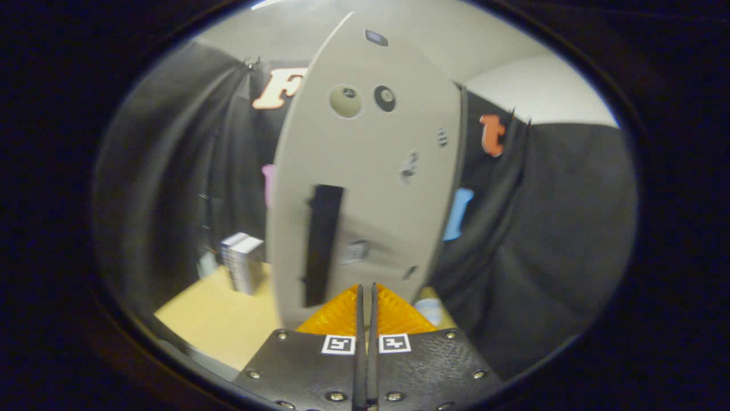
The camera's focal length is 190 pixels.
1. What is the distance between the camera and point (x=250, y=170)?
Maybe 747 mm.
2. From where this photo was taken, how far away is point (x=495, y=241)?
Around 770 mm.
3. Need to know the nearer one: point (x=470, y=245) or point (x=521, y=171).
Point (x=521, y=171) is closer.
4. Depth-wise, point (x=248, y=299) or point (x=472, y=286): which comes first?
Point (x=248, y=299), by the look of it.
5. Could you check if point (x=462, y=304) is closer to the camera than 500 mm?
no
